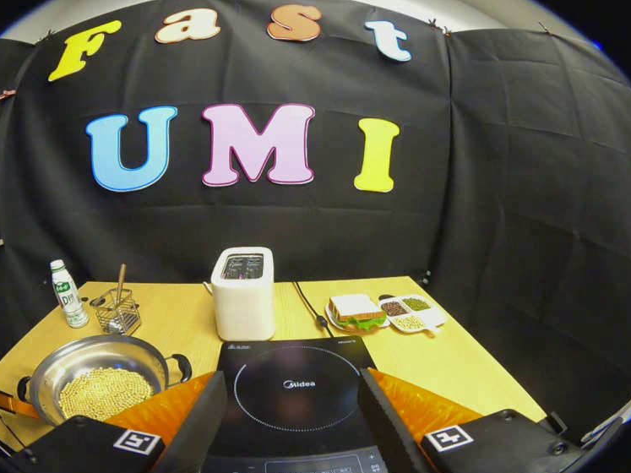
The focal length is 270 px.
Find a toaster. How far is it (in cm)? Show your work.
Location: (242, 277)
Edge pixels: (213, 294), (273, 293)
Size in the image = √((273 - 213)² + (294 - 293)²) = 60 px
Physical size ≈ 11.8 cm
Distance from the camera = focal length × physical size / size in the image = 270 × 11.8 / 60 = 53.1 cm
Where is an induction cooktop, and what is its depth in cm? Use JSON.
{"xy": [294, 446], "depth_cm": 27.6}
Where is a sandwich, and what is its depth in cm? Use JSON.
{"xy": [358, 315], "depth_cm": 58.4}
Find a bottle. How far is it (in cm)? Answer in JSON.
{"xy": [65, 288], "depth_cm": 50.7}
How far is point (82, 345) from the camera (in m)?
0.391
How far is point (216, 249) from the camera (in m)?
0.935
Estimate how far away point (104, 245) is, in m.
0.812
